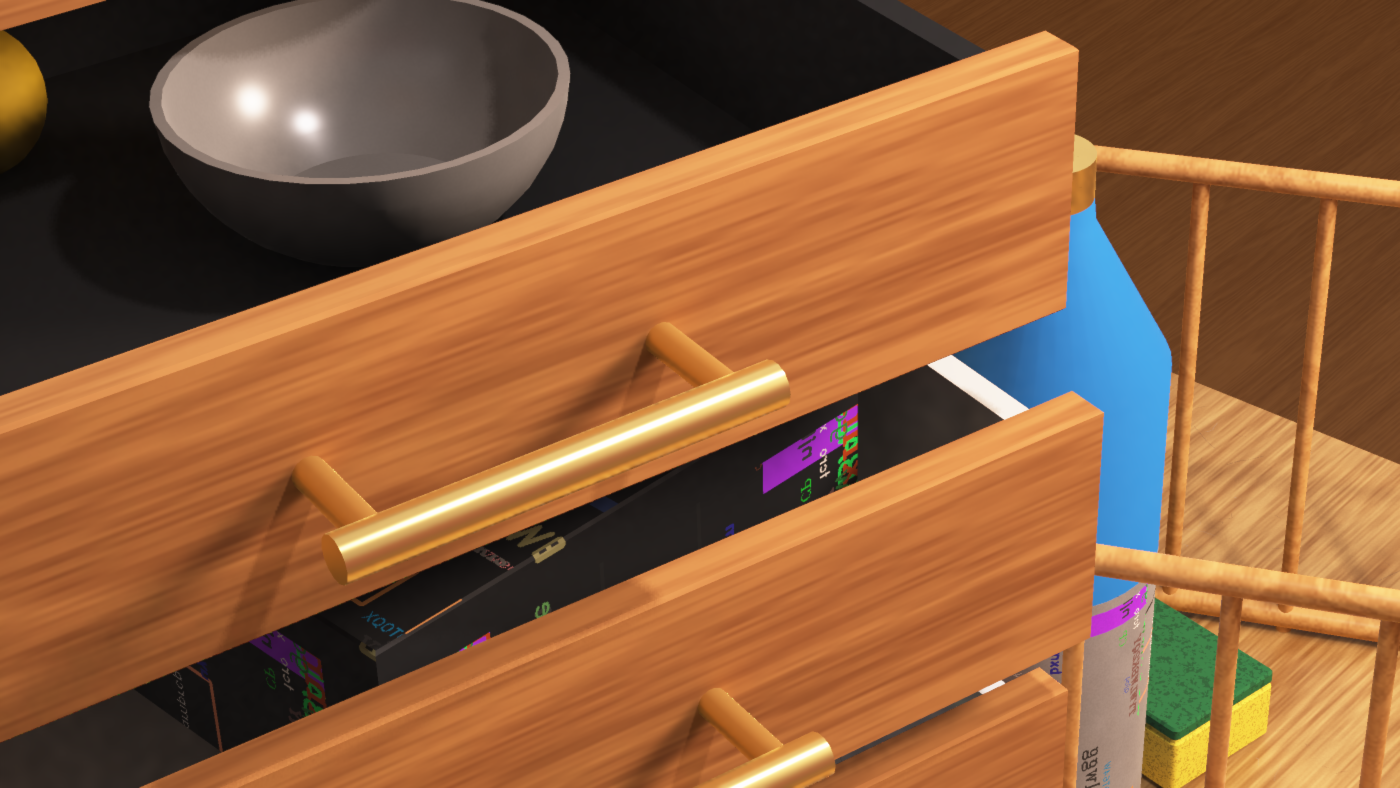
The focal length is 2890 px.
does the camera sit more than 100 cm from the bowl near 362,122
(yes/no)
no
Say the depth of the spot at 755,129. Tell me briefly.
About 78.9 cm.
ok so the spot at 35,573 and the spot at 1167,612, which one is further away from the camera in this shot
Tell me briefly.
The farther one is the spot at 1167,612.
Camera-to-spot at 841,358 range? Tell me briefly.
Roughly 67.3 cm from the viewpoint.
